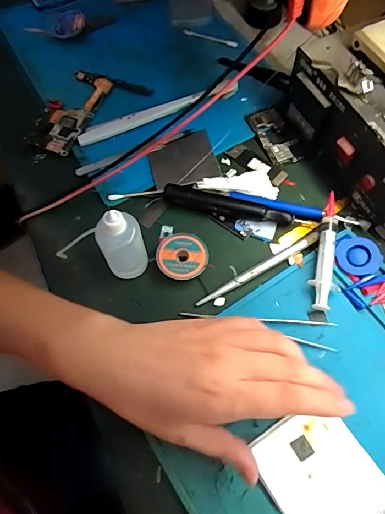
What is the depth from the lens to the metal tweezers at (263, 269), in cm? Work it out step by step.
Opposite edges: (196, 306), (319, 234)
Real span parallel to the image plane ≈ 12.7 cm
Apparent span = √((319 − 196)² + (306 − 234)²) = 143 px
Focal length ≈ 390 px
Distance from the camera = focal length × real span / apparent span = 390 × 12.7 / 143 = 34.6 cm
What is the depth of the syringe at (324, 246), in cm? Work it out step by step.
Opposite edges: (330, 192), (318, 311)
Real span parallel to the image plane ≈ 10.5 cm
Apparent span = √((330 − 318)² + (311 − 192)²) = 120 px
Distance from the camera = focal length × real span / apparent span = 390 × 10.5 / 120 = 34.1 cm
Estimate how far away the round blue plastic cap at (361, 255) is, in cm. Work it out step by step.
Opposite edges: (334, 256), (383, 256)
Real span parallel to the image plane ≈ 4.3 cm
Apparent span = 383 − 334 = 49 px
Distance from the camera = focal length × real span / apparent span = 390 × 4.3 / 49 = 34.2 cm
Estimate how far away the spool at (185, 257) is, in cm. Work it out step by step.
Opposite edges: (155, 257), (209, 257)
Real span parallel to the image plane ≈ 4.9 cm
Apparent span = 209 − 155 = 54 px
Distance from the camera = focal length × real span / apparent span = 390 × 4.9 / 54 = 35.4 cm
